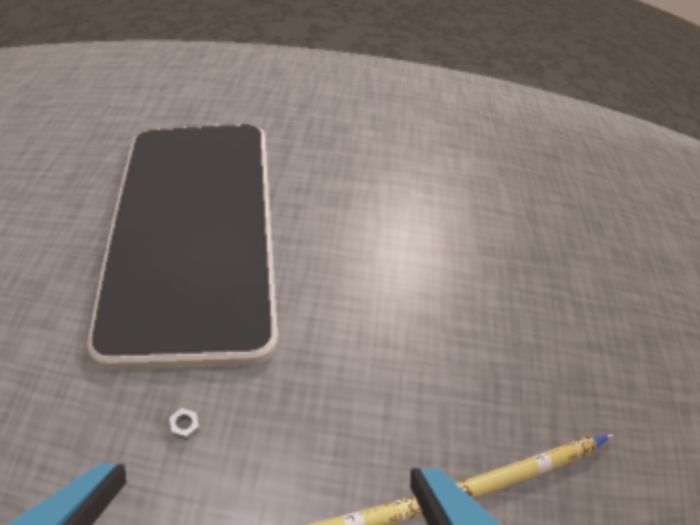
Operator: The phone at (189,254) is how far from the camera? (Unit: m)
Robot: roughly 0.219m
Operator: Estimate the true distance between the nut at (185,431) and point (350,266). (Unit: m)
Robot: roughly 0.105m
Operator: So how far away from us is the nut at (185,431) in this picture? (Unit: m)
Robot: roughly 0.168m
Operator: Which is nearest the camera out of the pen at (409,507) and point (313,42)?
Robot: the pen at (409,507)
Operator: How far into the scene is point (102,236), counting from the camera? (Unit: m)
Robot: roughly 0.232m
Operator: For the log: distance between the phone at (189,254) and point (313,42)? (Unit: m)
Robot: roughly 2.099m
